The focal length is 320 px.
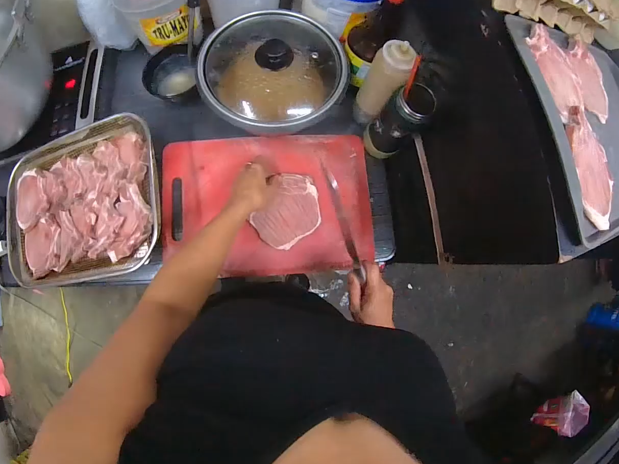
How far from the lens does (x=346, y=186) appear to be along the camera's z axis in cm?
58.7

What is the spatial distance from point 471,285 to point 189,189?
4.499 feet

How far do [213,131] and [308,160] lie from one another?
0.652 feet

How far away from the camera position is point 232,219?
42.9 centimetres

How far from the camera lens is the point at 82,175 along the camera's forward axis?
1.533 feet

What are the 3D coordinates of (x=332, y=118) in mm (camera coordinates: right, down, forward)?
(52, -242, 644)

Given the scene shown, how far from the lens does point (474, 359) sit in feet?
4.68

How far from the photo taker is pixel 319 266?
1.898 feet

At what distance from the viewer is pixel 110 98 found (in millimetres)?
542

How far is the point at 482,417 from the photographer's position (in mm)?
1562

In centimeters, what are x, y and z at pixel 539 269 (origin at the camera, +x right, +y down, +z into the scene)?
(128.6, 21.4, 139.5)

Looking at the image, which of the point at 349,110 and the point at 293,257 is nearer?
the point at 293,257

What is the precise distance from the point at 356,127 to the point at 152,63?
0.46 metres

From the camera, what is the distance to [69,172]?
1.503 feet

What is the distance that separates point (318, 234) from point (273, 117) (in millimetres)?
224

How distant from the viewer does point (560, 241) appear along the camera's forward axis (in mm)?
261

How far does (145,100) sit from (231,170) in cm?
25.3

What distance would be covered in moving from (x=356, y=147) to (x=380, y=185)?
0.09 meters

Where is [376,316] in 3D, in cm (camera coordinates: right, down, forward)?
(10.0, 12.5, 44.7)

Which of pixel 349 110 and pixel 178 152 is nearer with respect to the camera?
pixel 178 152
